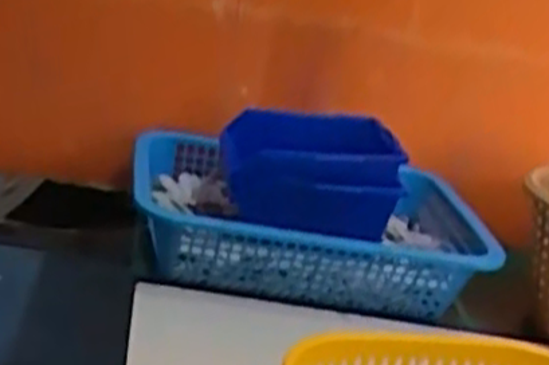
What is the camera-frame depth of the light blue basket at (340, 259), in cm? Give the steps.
Edges: (133, 201), (506, 257)
Actual size parallel to the image plane: about 31.4 cm
Size in the image = sqrt((506 - 133)^2 + (257 - 201)^2) = 377 px
Focal length: about 940 px
Depth = focal length * actual size / size in the image = 940 * 31.4 / 377 = 78.3 cm
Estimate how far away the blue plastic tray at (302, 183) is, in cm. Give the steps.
Edges: (220, 156), (401, 184)
Actual size parallel to the image plane: about 14.6 cm
Size in the image = sqrt((401 - 220)^2 + (184 - 156)^2) = 183 px
Depth = focal length * actual size / size in the image = 940 * 14.6 / 183 = 75.0 cm
